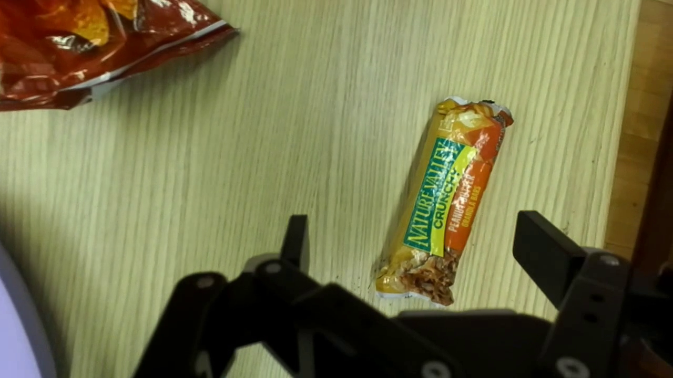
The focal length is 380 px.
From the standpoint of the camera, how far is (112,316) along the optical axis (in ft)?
0.787

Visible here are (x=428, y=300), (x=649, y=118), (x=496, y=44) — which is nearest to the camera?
(x=428, y=300)

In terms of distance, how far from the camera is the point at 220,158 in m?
0.240

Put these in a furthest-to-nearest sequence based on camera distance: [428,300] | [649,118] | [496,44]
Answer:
[649,118], [496,44], [428,300]

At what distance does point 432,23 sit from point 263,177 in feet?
0.480

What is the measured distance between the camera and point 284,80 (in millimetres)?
241

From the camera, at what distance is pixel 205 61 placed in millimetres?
237

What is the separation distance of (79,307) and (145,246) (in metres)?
0.056

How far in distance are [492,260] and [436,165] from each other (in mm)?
83

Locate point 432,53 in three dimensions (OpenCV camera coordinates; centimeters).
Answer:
(5.9, -8.5, 24.7)

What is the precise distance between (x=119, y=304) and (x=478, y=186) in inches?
9.14

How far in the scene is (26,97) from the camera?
17.6cm

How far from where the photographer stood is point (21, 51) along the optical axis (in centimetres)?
17.9

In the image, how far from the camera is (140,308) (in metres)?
0.241

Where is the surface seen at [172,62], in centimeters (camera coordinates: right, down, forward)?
(-10.3, -7.5, 23.5)

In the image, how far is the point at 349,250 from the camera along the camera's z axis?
0.818ft

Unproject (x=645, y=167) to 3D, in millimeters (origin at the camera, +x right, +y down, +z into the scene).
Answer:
(820, -45, 1030)

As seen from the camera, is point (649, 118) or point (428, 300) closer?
point (428, 300)

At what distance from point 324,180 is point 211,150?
0.073 meters

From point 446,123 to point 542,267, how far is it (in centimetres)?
11.3

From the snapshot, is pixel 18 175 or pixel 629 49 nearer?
pixel 18 175

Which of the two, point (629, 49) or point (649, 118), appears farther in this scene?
point (649, 118)

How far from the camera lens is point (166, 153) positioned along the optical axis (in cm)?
23.8
